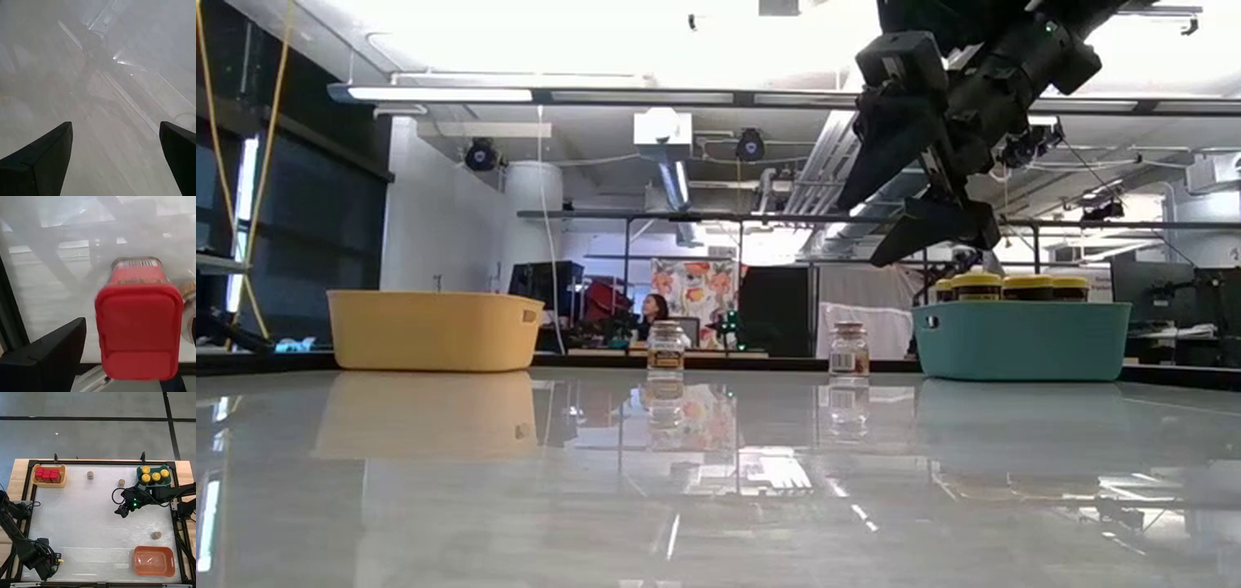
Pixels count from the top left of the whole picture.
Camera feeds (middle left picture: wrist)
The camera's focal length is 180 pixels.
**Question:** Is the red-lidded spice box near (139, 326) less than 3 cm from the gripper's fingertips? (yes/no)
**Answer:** yes

